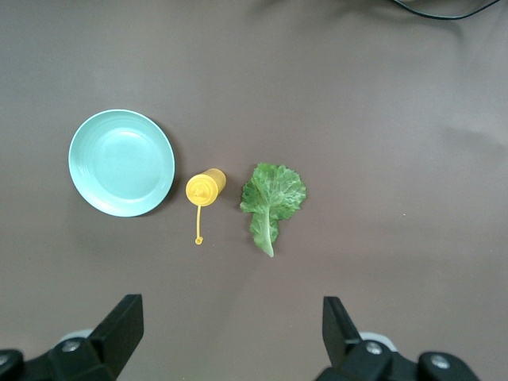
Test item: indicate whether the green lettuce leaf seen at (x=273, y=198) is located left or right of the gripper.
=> right
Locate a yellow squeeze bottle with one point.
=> (x=205, y=188)
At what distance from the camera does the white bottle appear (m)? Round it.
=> I'd need a view that shows the white bottle, and this one doesn't.
